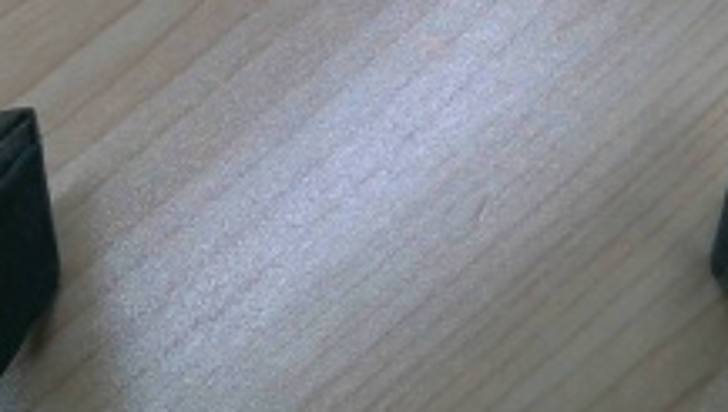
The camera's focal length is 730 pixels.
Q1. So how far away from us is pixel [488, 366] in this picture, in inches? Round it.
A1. 4 inches

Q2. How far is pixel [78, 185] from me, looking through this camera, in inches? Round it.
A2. 4 inches

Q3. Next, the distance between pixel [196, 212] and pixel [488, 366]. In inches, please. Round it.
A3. 2 inches

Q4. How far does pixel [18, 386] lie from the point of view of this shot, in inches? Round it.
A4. 4 inches

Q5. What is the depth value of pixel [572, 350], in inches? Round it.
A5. 4 inches

